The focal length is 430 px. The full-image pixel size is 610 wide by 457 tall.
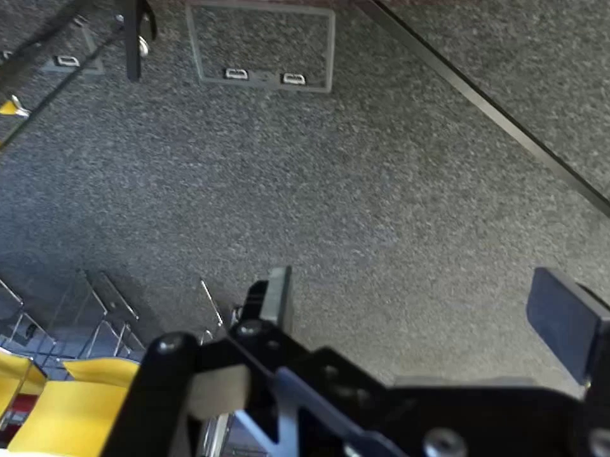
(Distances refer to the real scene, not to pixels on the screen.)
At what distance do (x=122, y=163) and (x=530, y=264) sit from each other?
1.490m

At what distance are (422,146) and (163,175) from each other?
854 mm

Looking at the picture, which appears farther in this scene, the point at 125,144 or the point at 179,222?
the point at 179,222

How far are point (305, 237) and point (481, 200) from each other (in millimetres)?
639

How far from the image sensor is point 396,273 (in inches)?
68.86

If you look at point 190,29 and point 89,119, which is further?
point 89,119

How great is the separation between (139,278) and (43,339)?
4.030ft

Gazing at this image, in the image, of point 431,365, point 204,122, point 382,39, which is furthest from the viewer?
point 431,365

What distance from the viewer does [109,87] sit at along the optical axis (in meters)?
1.233

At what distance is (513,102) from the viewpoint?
42.56 inches

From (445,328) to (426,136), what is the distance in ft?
3.835

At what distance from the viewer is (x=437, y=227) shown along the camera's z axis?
4.924ft

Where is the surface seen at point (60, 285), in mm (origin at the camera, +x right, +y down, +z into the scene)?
(-1210, 285, 2213)

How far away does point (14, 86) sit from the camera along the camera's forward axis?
56.5 cm

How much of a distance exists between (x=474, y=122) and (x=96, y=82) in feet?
3.411

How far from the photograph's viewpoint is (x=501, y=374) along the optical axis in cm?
237.4

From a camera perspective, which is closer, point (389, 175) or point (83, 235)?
point (389, 175)

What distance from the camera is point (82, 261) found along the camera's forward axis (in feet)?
6.546

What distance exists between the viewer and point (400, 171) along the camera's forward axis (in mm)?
1326

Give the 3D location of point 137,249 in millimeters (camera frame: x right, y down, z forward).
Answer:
(-703, 89, 1862)

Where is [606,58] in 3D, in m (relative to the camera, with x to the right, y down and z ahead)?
(0.688, -0.390, 0.965)

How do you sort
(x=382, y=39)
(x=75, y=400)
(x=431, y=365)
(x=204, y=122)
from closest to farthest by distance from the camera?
(x=382, y=39), (x=204, y=122), (x=75, y=400), (x=431, y=365)

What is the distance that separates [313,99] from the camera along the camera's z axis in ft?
3.845
